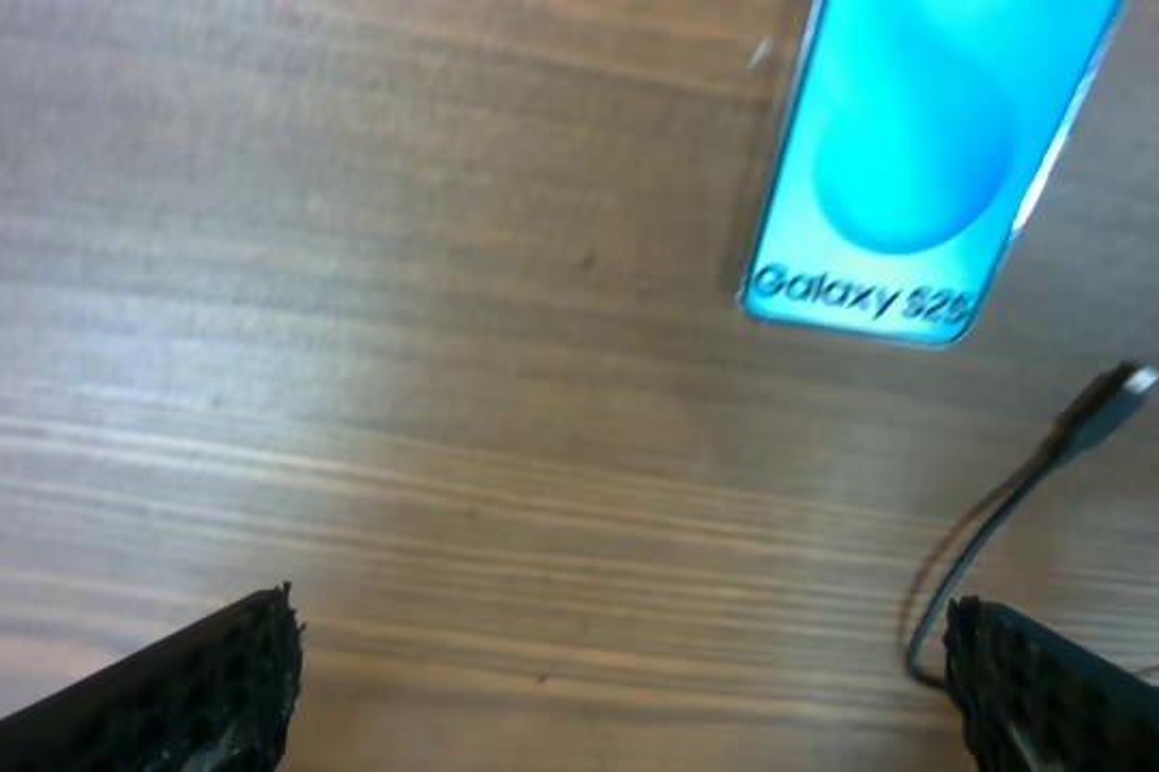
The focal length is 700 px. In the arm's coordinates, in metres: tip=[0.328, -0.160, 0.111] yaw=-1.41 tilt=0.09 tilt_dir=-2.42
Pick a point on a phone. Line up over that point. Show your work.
Phone: pixel (943, 84)
Where the gripper would land: (613, 286)
Offset right in the picture ≈ 0.080 m
Offset up in the picture ≈ 0.056 m
Picture right, in the arm's axes = (cos(yaw), sin(yaw)) = (cos(-1.41), sin(-1.41)) = (0.160, -0.987)
Picture up, in the arm's axes = (-sin(yaw), cos(yaw)) = (0.987, 0.160)
Move = offset right × picture right + offset up × picture up = 0.080 × (0.160, -0.987) + 0.056 × (0.987, 0.160) = (0.068, -0.070) m
Goal = tip + move = (0.328, -0.160) + (0.068, -0.070) = (0.396, -0.230) m
Distance to move = √(0.068² + (-0.070)²) = 0.098 m
Already lined up (within 0.02 m)? 0.098 ≥ 0.02, so no
